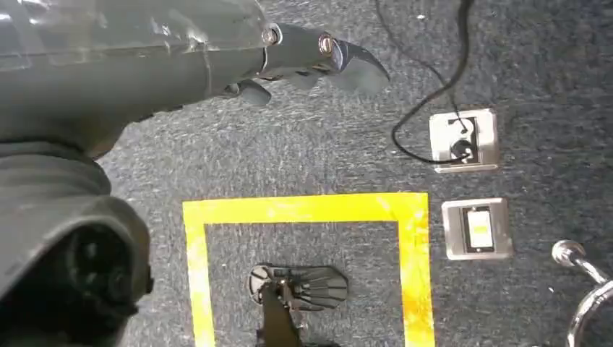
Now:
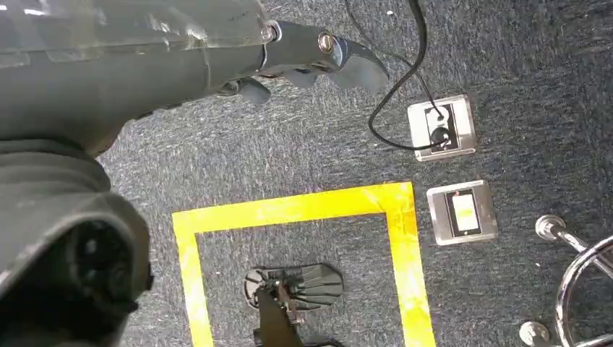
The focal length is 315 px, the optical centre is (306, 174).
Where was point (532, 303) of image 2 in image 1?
[541, 328]
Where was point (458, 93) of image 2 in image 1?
[485, 106]
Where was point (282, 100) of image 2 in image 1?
[302, 98]
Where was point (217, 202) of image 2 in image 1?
[228, 195]
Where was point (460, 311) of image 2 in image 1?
[465, 328]
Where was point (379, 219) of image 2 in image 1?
[390, 227]
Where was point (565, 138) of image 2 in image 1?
[594, 162]
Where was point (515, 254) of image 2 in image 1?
[528, 277]
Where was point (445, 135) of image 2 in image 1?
[468, 149]
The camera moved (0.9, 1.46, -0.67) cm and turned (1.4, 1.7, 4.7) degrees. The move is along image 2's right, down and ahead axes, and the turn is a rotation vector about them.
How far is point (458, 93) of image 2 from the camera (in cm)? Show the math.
In image 1: (485, 106)
Lens distortion: small
With the camera's turn undone = (485, 106) rotated by (-1.4, -1.7, -4.7) degrees = (466, 101)
Shift in x = 466 - 458 = 8 px, too small to triangulate
Estimated depth ≈ 48.8 cm
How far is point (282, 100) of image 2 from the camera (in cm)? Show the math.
In image 1: (302, 98)
Lens distortion: small
With the camera's turn undone = (302, 98) rotated by (-1.4, -1.7, -4.7) degrees = (287, 107)
Shift in y = 107 - 100 = 7 px, too small to triangulate
Estimated depth ≈ 56.6 cm
